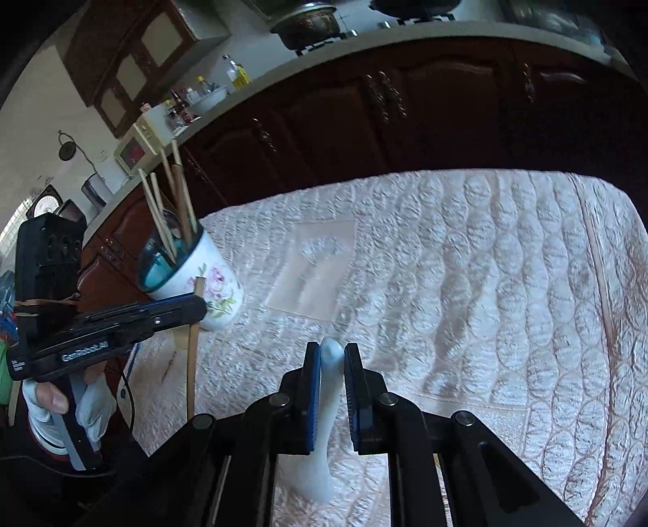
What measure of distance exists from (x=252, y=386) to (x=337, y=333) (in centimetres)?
10.9

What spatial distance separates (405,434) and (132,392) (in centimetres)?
47.8

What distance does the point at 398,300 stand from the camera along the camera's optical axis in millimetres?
241

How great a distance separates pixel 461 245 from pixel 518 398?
161 mm

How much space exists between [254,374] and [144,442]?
23.8 cm

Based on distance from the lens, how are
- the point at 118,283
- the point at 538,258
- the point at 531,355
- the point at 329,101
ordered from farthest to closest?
1. the point at 118,283
2. the point at 329,101
3. the point at 538,258
4. the point at 531,355

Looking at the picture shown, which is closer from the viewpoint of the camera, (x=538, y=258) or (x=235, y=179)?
(x=538, y=258)

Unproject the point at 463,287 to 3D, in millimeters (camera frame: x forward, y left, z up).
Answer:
(215, -132, 0)

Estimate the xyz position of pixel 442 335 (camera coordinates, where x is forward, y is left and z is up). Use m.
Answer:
(0.201, -0.102, -0.042)

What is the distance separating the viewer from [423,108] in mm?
521

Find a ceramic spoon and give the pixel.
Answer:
[326,426]

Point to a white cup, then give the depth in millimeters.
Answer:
(210, 284), 289 millimeters

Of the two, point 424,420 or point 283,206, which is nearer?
point 424,420

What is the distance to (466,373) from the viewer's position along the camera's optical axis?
0.17 meters

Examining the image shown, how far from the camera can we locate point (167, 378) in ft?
1.00

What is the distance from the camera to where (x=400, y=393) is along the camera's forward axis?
0.18 meters

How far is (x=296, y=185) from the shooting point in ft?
2.90

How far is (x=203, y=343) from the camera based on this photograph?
321 mm

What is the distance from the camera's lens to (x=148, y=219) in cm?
102.2
